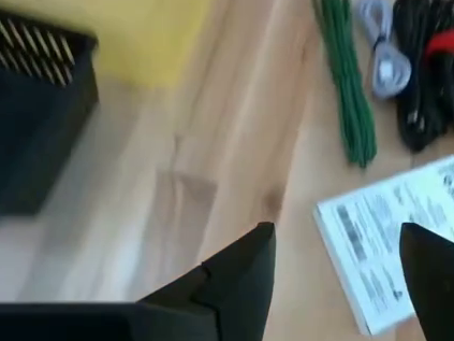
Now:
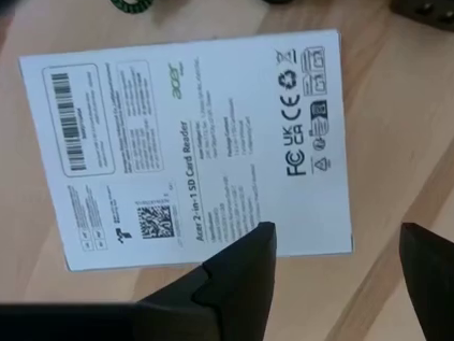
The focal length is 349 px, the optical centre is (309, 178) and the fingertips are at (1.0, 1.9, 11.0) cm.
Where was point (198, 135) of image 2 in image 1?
[418, 219]
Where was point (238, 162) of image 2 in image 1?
[443, 228]
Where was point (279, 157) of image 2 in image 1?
out of view
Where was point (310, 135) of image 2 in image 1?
out of view
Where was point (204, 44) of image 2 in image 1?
[406, 174]
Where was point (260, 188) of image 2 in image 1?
out of view
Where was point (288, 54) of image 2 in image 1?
[443, 168]
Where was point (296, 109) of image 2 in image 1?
out of view
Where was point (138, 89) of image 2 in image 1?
[382, 205]
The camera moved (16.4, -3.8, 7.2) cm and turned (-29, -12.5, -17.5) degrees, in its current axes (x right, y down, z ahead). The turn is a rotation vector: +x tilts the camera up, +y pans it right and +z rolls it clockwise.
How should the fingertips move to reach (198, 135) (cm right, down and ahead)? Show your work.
In image 1: (418, 219)
Lens distortion: small
Without the rotation = (418, 219) rotated by (29, 12.5, 17.5) degrees = (526, 83)
Shift in x = 526 − 198 = 328 px
Pixels from centre = 526 − 309 = 217 px
Depth = (focal length × move right − pixels from centre × move ahead) / shift = (349 × 16.4 − 217 × 7.2) / 328 = (5723.6 − 1562.4) / 328 = 4161.2 / 328 = 12.7 cm
Right of the camera = (x − centre x) × depth / focal length = (198 − 309) × 12.7 / 349 = -4.0 cm
Down from the camera = (y − centre y) × depth / focal length = (135 − 178) × 12.7 / 349 = -1.6 cm
Offset = (right, down, depth) − fingertips = (-4.0, -1.6, 12.7) − (1.0, 1.9, 11.0) = (-5.0, -3.5, 1.7) cm
Between the fingers? no
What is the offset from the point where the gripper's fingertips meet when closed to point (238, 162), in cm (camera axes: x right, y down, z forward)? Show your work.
In image 1: (443, 228)
Lens distortion: small
Without the rotation = (443, 228) rotated by (29, 12.5, 17.5) degrees = (549, 102)
Shift in x = 549 − 238 = 311 px
Pixels from centre = 549 − 309 = 240 px
Depth = (focal length × move right − pixels from centre × move ahead) / shift = (349 × 16.4 − 240 × 7.2) / 311 = (5723.6 − 1728) / 311 = 3995.6 / 311 = 12.8 cm
Right of the camera = (x − centre x) × depth / focal length = (238 − 309) × 12.8 / 349 = -2.6 cm
Down from the camera = (y − centre y) × depth / focal length = (162 − 178) × 12.8 / 349 = -0.6 cm
Offset = (right, down, depth) − fingertips = (-2.6, -0.6, 12.8) − (1.0, 1.9, 11.0) = (-3.6, -2.5, 1.8) cm
Between the fingers? no
